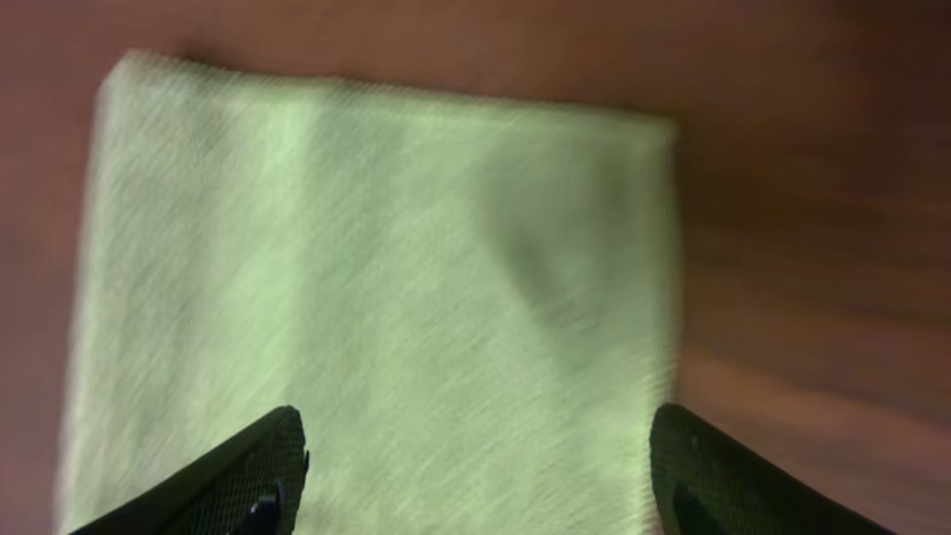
1. Exercise: find the lateral displacement from the fingertips to the light green cloth at (378, 257).
A. right 33 mm
B. left 33 mm
B
2. Along the tool's pointing axis, how far past the tip is the light green cloth at (378, 257)?
A. 55 mm
B. 82 mm
B
